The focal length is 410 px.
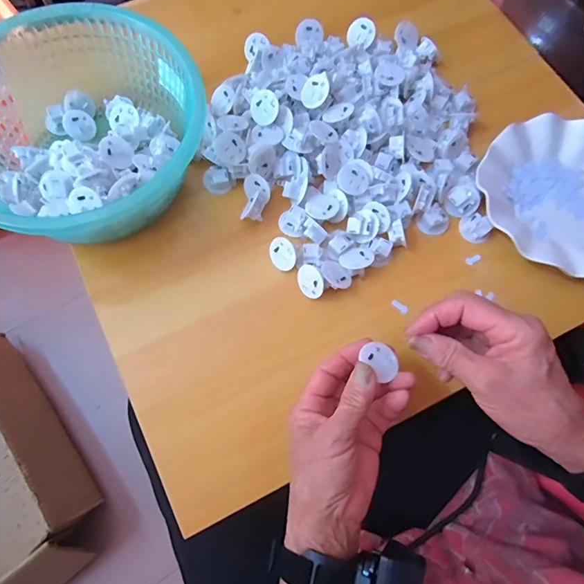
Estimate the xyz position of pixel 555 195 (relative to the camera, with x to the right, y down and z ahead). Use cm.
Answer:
(28.1, -10.2, 47.0)

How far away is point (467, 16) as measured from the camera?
558 mm

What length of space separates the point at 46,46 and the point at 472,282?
19.32 inches

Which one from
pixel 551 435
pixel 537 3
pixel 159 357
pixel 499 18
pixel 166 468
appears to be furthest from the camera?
pixel 537 3

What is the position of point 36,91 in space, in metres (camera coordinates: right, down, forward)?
(-0.274, -0.214, 0.427)

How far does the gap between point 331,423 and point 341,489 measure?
4.5 centimetres

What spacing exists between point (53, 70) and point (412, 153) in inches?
15.24

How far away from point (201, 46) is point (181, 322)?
372 millimetres

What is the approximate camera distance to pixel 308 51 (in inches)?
19.50

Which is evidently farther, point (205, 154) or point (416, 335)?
point (205, 154)

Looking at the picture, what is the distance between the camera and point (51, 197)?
14.13 inches

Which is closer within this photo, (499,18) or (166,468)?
(166,468)

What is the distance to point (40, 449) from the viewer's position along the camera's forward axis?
673mm

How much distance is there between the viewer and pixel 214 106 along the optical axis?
458mm

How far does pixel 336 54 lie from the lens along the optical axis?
1.633 ft

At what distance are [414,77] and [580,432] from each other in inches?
15.77

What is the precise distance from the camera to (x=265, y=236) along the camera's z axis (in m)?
0.426

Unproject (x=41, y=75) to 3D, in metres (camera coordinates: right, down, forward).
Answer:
(-0.264, -0.227, 0.420)

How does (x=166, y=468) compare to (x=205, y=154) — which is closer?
(x=166, y=468)

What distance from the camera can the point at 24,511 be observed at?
728 millimetres

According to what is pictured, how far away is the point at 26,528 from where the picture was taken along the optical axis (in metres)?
0.714

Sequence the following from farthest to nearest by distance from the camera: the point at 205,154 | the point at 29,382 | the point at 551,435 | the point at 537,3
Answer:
the point at 537,3 → the point at 29,382 → the point at 205,154 → the point at 551,435

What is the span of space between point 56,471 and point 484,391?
70.7cm
